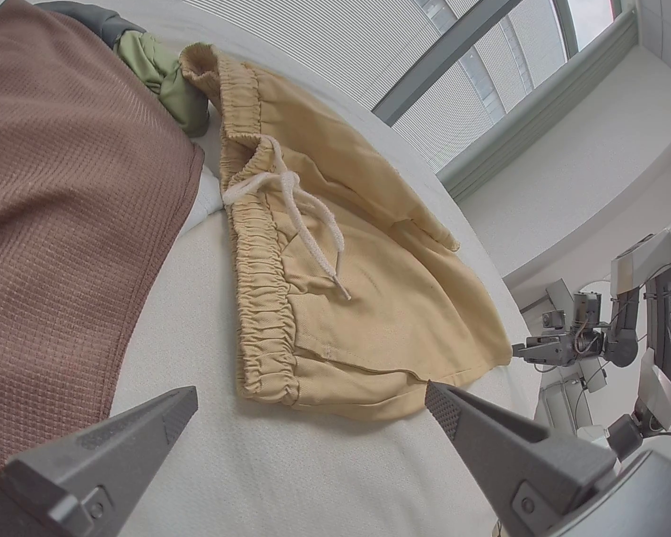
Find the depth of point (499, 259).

1.762 metres.

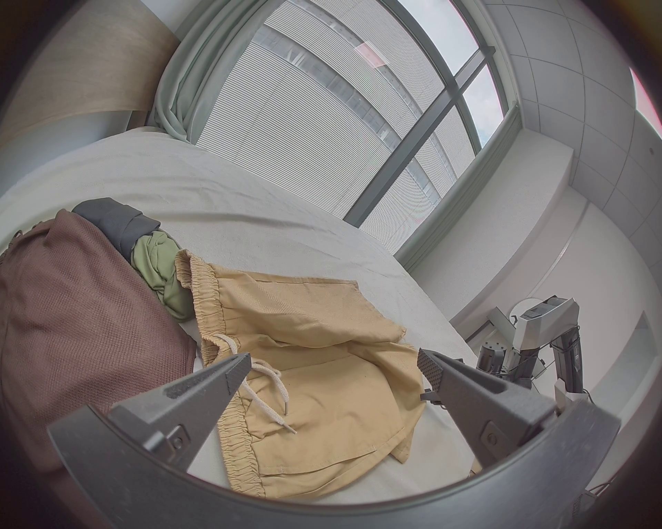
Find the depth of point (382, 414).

0.223 metres.

